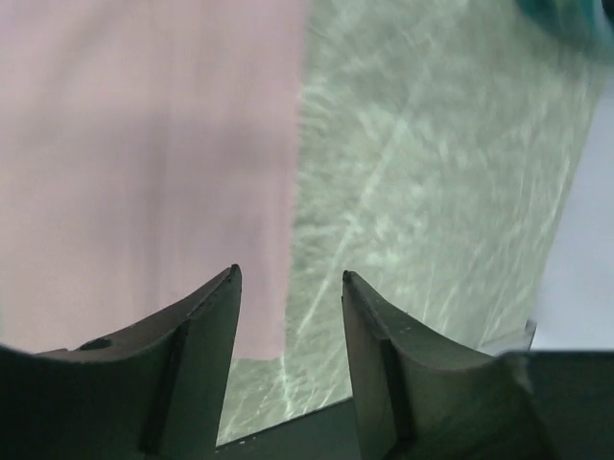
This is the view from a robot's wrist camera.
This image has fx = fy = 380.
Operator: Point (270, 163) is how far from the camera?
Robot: 29 centimeters
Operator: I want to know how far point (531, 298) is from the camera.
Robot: 65 centimeters
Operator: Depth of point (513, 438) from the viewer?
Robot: 3 centimeters
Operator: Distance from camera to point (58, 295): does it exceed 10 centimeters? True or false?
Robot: True
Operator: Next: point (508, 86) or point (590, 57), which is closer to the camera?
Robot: Point (508, 86)
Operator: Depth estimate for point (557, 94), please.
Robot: 49 centimeters
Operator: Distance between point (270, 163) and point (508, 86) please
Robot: 32 centimeters
